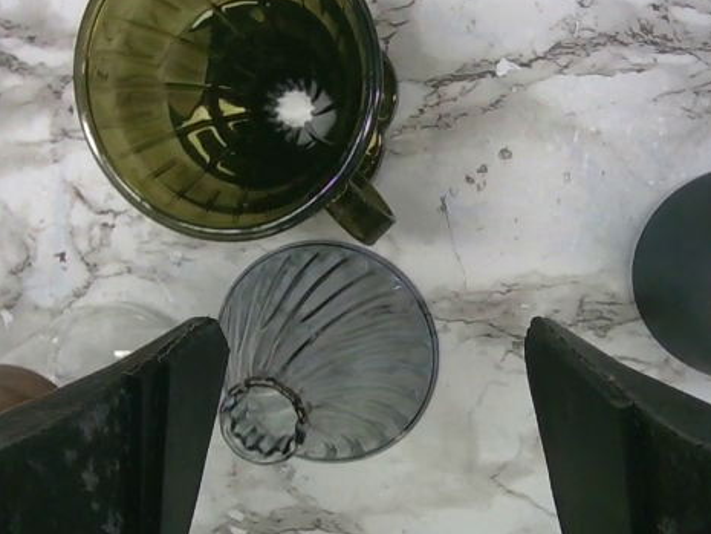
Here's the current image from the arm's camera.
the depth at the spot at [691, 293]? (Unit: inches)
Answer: That's 8.0 in.
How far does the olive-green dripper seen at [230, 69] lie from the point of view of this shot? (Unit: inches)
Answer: Depth: 9.9 in.
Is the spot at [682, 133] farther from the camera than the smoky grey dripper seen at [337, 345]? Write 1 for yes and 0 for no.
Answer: 0
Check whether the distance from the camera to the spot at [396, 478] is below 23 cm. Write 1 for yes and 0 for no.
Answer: 0
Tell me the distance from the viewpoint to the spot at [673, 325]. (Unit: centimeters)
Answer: Estimated at 22.8 cm.
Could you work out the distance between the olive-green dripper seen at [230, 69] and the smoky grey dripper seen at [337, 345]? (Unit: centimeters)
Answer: approx 13.2 cm
